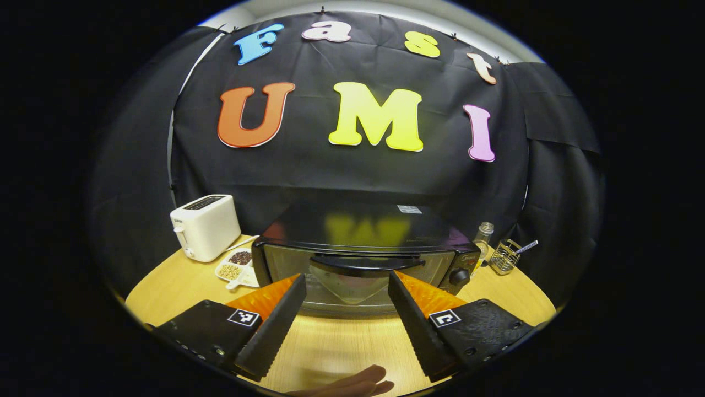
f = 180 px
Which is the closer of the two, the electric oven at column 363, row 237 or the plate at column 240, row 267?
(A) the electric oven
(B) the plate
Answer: A
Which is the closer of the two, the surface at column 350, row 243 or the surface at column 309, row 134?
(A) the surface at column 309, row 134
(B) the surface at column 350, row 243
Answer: B
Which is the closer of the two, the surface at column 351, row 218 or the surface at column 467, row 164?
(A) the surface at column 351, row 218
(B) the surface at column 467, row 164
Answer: A
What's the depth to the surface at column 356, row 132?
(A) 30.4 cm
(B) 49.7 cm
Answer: B
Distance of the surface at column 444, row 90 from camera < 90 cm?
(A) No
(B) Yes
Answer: B
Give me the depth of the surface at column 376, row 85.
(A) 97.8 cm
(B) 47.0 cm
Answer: B
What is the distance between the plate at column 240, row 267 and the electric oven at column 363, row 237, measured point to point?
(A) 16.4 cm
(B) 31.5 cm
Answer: B
